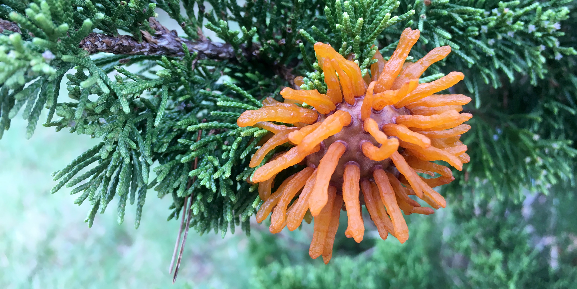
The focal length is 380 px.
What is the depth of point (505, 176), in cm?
14.2
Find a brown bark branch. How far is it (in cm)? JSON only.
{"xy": [166, 47], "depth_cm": 10.0}
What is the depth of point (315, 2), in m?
0.11
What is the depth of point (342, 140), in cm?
8.3
